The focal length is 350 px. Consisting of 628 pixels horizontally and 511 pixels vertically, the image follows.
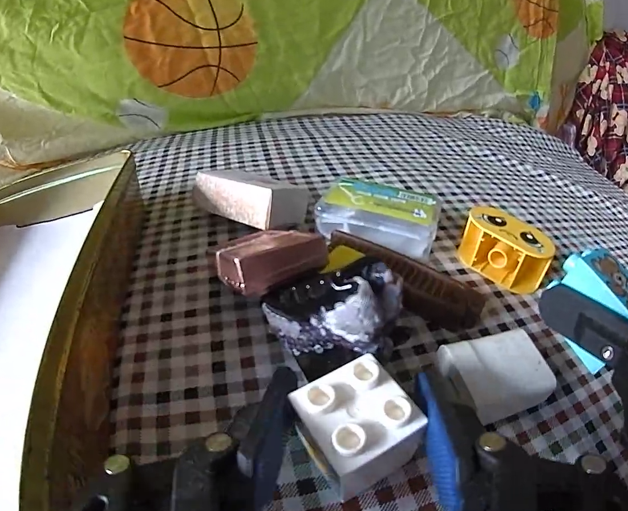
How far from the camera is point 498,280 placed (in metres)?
0.197

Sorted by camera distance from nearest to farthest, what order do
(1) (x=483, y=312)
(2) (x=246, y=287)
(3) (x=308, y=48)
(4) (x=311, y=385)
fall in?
(4) (x=311, y=385) → (2) (x=246, y=287) → (1) (x=483, y=312) → (3) (x=308, y=48)

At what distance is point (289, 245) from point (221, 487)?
9.9cm

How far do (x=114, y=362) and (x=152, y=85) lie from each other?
320mm

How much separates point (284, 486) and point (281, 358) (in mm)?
60

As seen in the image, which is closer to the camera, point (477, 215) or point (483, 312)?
point (483, 312)

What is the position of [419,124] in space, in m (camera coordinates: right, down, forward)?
(0.141, -0.185, 0.446)

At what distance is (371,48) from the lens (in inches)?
15.60

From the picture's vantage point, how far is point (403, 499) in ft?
0.333

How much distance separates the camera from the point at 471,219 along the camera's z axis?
0.201m

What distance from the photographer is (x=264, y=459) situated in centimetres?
7.4

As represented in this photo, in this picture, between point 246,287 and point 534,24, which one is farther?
point 534,24

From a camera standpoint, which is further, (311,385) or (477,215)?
(477,215)

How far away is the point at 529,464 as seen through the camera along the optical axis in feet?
0.187

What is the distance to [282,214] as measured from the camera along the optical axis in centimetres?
21.7

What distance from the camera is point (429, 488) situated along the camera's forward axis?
0.342 ft

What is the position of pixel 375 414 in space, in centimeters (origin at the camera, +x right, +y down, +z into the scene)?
(1.7, 4.5, 9.0)

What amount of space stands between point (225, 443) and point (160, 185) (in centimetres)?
27.7

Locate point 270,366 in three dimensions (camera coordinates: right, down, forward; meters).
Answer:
(-0.020, 0.049, 0.151)

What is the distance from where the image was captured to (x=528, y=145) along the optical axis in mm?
434

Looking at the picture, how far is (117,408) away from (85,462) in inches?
1.46

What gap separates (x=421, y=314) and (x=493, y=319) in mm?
44

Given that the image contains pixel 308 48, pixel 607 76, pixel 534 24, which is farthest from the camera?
pixel 607 76
